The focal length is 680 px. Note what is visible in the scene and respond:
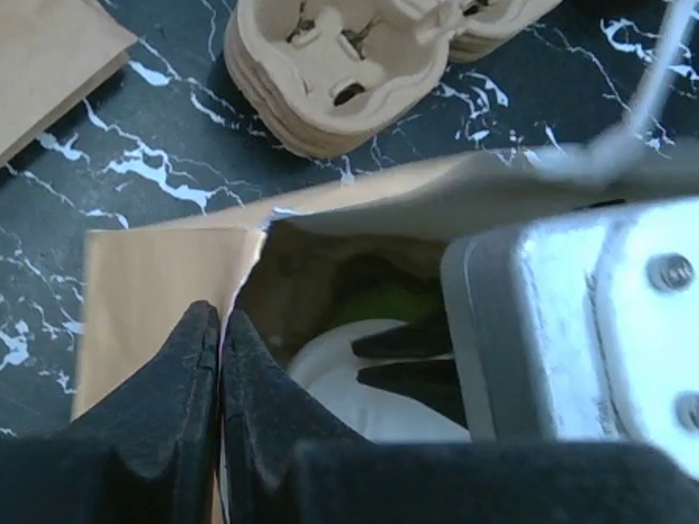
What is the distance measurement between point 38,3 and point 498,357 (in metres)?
0.332

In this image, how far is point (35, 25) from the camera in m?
0.336

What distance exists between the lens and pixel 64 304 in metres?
0.368

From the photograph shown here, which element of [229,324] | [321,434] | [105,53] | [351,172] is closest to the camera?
[321,434]

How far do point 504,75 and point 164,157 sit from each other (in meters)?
0.246

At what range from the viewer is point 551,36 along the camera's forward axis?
20.04 inches

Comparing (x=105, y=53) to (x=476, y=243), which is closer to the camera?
(x=476, y=243)

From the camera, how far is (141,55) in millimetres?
398

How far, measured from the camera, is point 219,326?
0.127 m

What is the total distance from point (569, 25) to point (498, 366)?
46.3 cm

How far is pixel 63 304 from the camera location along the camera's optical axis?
0.367 metres

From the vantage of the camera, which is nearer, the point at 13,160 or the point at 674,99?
the point at 13,160

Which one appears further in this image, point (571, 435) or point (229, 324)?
point (229, 324)

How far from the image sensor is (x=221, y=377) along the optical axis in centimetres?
10.3

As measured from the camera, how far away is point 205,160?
16.01 inches

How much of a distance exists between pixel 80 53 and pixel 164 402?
0.313 metres

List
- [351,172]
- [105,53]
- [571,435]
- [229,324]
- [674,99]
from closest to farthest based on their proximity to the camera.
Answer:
[571,435] → [229,324] → [105,53] → [351,172] → [674,99]

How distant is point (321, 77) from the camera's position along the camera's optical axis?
1.320 feet

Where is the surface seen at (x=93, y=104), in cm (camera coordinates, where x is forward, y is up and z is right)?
(38.4, 9.5, -15.4)

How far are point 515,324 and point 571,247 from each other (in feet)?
0.046

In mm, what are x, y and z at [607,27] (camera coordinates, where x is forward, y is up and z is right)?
(527, 173, 186)

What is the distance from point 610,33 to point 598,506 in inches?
21.81

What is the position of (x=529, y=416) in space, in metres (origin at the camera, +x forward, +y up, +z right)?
(0.109, -0.023, 0.026)
